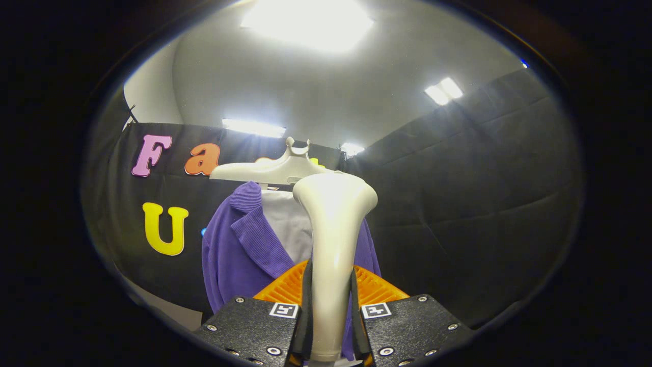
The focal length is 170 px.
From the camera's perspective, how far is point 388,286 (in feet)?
0.30

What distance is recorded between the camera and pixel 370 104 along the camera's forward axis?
83.43 inches

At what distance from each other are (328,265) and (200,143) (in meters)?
1.08

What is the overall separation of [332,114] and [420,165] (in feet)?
6.92

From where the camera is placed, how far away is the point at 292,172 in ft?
1.20

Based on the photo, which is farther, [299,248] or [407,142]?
[407,142]

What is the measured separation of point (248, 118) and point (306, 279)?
2.87 meters

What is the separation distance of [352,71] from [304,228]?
2.09 m

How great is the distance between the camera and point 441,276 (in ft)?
1.53

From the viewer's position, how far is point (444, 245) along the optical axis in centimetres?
50.4

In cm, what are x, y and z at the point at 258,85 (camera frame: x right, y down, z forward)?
(-89.8, -148.3, 153.5)

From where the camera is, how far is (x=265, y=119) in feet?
7.62

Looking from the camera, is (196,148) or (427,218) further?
(196,148)

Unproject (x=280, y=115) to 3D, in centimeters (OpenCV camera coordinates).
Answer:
(-79.1, -133.4, 229.8)

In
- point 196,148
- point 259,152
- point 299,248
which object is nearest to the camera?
point 299,248

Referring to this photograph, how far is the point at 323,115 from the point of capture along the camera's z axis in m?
2.38

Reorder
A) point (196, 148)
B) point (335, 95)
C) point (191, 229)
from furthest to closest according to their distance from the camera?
point (335, 95), point (196, 148), point (191, 229)

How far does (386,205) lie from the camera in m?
0.84

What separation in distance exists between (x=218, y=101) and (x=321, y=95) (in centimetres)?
148.0

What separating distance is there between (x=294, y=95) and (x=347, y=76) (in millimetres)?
744

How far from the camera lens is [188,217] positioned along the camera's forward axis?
599 millimetres

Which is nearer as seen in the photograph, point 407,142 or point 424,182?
point 424,182

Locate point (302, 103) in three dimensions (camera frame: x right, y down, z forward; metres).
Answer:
(-0.405, -1.412, 2.045)
